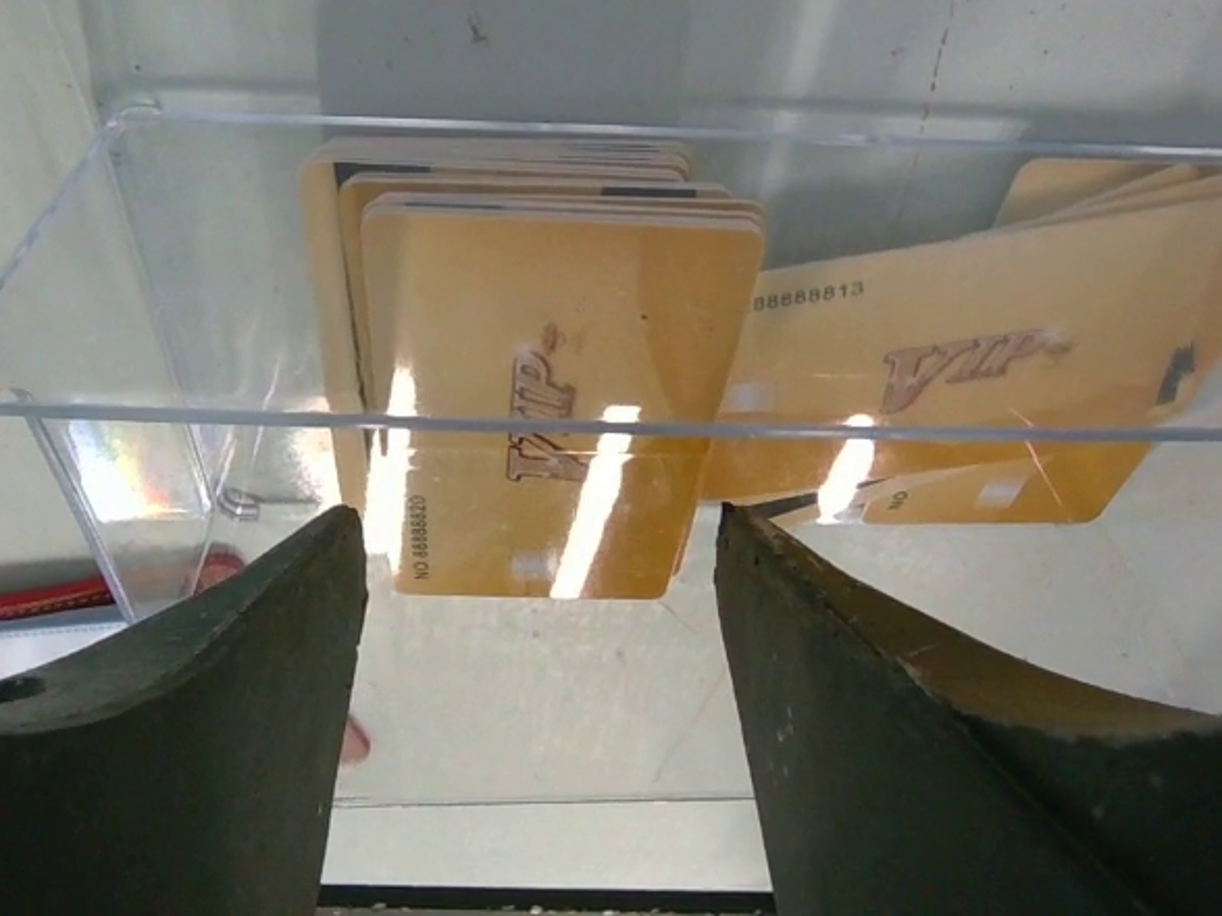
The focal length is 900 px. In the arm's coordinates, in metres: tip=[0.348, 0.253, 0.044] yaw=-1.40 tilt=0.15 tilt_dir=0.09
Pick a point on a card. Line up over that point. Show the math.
Card: at (556, 313)
Where the gripper would land: (538, 490)
Error right in the picture ~ 0.003 m
Error up in the picture ~ 0.039 m
Picture right, in the arm's axes = (cos(yaw), sin(yaw)) = (cos(-1.40), sin(-1.40)) = (0.170, -0.985)
Picture up, in the arm's axes = (-sin(yaw), cos(yaw)) = (0.985, 0.170)
Move = error right * picture right + error up * picture up = 0.003 * (0.170, -0.985) + 0.039 * (0.985, 0.170) = (0.039, 0.004) m
Target = tip + move = (0.348, 0.253) + (0.039, 0.004) = (0.387, 0.257) m
Length of the move = sqrt(0.039**2 + 0.004**2) = 0.039 m
Lined up already (within 0.02 m)? 0.039 >= 0.02, so no
